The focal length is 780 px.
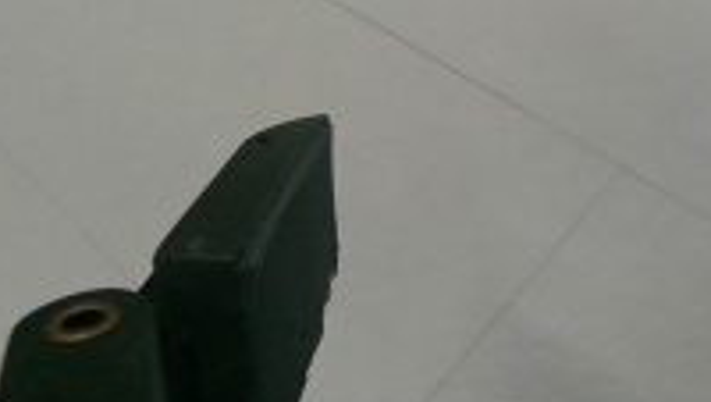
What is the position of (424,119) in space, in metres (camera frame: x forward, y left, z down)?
(0.195, -0.018, -0.021)

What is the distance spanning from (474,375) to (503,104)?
6.9 cm

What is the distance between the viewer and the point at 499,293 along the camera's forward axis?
0.166m

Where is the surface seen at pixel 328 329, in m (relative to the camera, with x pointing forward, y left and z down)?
(0.173, 0.005, 0.027)

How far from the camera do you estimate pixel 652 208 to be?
166mm

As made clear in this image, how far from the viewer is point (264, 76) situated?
0.711ft

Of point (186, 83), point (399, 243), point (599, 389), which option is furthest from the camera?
point (186, 83)

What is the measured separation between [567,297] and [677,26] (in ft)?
0.266

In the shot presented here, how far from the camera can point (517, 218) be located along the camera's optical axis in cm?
17.4

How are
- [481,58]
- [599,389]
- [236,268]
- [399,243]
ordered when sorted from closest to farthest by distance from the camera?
1. [236,268]
2. [599,389]
3. [399,243]
4. [481,58]

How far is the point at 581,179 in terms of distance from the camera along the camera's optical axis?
17.4 cm

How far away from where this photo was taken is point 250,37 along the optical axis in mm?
226

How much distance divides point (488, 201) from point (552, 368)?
42 millimetres

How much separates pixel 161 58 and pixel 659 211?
145 millimetres

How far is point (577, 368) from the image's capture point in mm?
153

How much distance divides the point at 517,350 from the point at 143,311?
10.4 cm

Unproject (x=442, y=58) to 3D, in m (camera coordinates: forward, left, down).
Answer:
(0.204, -0.023, -0.038)

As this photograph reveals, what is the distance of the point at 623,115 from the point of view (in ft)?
0.589

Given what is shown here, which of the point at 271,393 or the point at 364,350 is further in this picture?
the point at 364,350

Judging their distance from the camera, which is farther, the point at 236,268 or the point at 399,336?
the point at 399,336

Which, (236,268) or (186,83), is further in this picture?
(186,83)

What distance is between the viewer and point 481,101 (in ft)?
0.633

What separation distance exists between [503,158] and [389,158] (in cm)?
2.8
